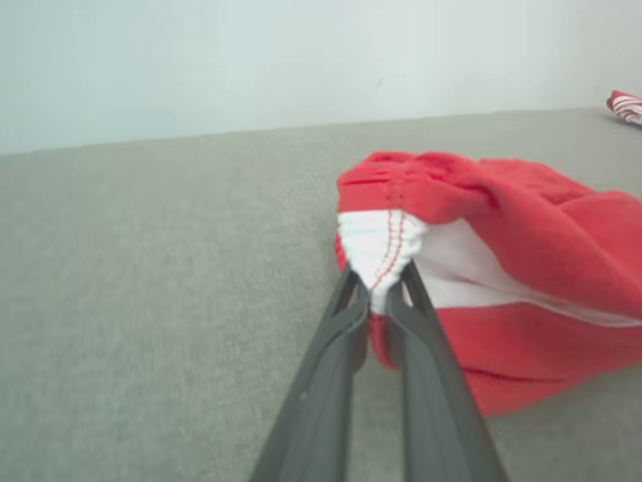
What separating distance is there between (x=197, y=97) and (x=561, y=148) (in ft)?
1.526

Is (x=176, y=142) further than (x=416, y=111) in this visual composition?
No

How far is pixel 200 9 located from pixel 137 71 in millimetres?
112

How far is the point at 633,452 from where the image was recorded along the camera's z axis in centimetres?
14.8

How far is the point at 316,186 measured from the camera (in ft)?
0.973

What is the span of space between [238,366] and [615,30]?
2.816 feet

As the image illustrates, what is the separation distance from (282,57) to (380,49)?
146 millimetres

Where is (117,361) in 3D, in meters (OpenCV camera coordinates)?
(-0.095, 0.057, 0.185)

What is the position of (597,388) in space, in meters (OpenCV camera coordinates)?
(0.142, 0.076, 0.169)

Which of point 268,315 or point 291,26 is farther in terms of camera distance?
point 291,26

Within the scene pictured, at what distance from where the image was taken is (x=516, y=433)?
15.7 cm

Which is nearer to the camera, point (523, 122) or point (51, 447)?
point (51, 447)

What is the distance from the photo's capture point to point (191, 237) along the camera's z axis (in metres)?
0.248

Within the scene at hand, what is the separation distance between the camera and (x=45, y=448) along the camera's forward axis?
0.158 m

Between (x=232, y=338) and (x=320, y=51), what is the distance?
470mm

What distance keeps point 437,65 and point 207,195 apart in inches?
18.64

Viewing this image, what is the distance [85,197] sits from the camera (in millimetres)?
289

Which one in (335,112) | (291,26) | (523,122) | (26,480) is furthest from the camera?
(335,112)

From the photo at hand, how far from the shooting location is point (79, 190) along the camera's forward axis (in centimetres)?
29.8

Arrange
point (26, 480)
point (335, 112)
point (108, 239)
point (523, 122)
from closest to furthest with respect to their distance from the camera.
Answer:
point (26, 480), point (108, 239), point (523, 122), point (335, 112)

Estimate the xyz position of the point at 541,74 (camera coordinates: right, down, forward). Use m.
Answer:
(0.404, -0.308, 0.636)

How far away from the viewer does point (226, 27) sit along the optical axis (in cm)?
49.5

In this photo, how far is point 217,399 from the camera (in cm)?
17.1
